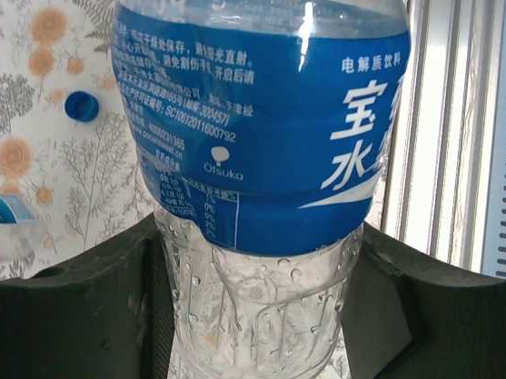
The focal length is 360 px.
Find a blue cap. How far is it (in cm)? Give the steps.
Pixel: (82, 106)
Edges: (66, 99), (96, 114)
Span in pixels = sqrt((96 - 66)**2 + (114 - 99)**2) = 34 px
Actual span ~ 3.3 cm
Distance = focal length * actual span / span in pixels = 360 * 3.3 / 34 = 34.9 cm
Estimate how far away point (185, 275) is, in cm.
9.6
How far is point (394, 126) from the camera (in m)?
0.342
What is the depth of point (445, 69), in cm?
34.3
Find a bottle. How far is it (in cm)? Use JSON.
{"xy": [260, 54], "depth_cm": 5.4}
